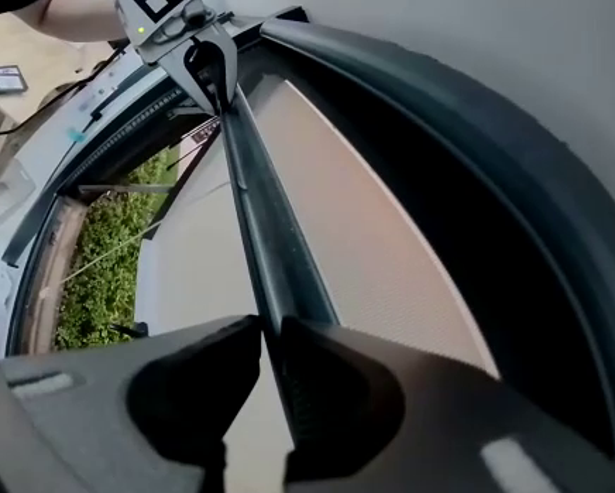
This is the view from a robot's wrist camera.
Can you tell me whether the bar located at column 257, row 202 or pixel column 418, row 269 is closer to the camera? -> The bar located at column 257, row 202
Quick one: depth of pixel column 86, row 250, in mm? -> 2842 millimeters
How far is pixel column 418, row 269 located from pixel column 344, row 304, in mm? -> 86 millimeters
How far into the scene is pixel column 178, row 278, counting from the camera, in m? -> 0.492 meters
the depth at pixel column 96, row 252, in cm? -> 302.3 centimeters
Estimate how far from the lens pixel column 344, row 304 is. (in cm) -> 24.0 centimeters
